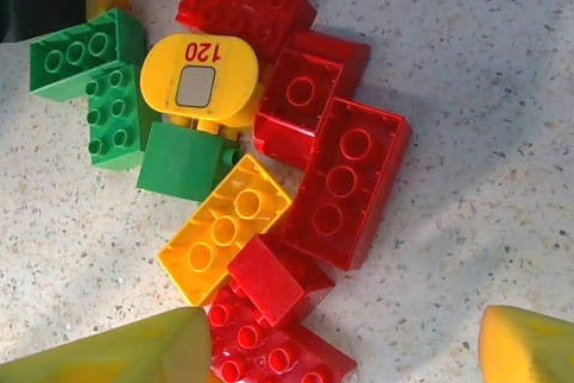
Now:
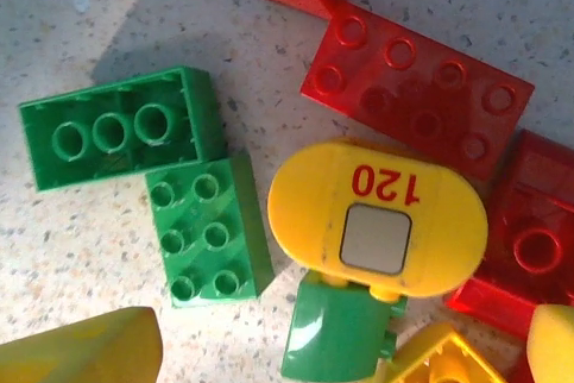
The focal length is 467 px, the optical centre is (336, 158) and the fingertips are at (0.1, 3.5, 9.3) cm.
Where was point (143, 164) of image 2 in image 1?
[88, 67]
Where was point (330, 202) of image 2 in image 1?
[172, 67]
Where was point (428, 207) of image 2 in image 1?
[225, 61]
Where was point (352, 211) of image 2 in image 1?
[184, 70]
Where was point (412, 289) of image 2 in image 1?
[214, 115]
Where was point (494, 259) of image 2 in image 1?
[275, 102]
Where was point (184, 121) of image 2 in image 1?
[113, 39]
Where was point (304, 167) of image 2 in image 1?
[161, 49]
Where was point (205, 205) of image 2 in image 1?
[115, 91]
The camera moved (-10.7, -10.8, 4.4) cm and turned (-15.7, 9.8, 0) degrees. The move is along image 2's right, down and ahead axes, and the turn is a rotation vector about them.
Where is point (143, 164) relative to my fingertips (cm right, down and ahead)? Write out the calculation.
Match in image 1: (88, 67)
Lens distortion: small
With the camera's turn undone = (88, 67) rotated by (15.7, -9.8, 0) degrees = (-62, -99)
Parallax in y = -99 − 164 = -263 px
Pixels from centre = -99 − 158 = -257 px
Depth = (focal length × move down − pixels from centre × move ahead) ÷ parallax = (467 × (-10.8) − (-257) × 4.4) ÷ (-263) = (-5043.6 − (-1130.8)) ÷ (-263) = -3912.8 ÷ (-263) = 14.9 cm
Right of the camera = (x − centre x) × depth ÷ focal length = (143 − 336) × 14.9 ÷ 467 = -6.2 cm
Down from the camera = (y − centre y) × depth ÷ focal length = (164 − 158) × 14.9 ÷ 467 = 0.2 cm
From the fingertips = (right, down, depth) − fingertips = (-6.2, 0.2, 14.9) − (0.1, 3.5, 9.3) = (-6.3, -3.3, 5.6) cm
Would the fingertips close on that exact spot? no
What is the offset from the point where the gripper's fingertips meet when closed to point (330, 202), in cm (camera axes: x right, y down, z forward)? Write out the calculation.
Match in image 1: (172, 67)
Lens distortion: small
With the camera's turn undone = (172, 67) rotated by (15.7, -9.8, 0) degrees = (52, -92)
Parallax in y = -92 − 202 = -294 px
Pixels from centre = -92 − 158 = -250 px
Depth = (focal length × move down − pixels from centre × move ahead) ÷ parallax = (467 × (-10.8) − (-250) × 4.4) ÷ (-294) = (-5043.6 − (-1100)) ÷ (-294) = -3943.6 ÷ (-294) = 13.4 cm
Right of the camera = (x − centre x) × depth ÷ focal length = (330 − 336) × 13.4 ÷ 467 = -0.2 cm
Down from the camera = (y − centre y) × depth ÷ focal length = (202 − 158) × 13.4 ÷ 467 = 1.3 cm
From the fingertips = (right, down, depth) − fingertips = (-0.2, 1.3, 13.4) − (0.1, 3.5, 9.3) = (-0.3, -2.2, 4.1) cm
Would the fingertips close on that exact spot? no
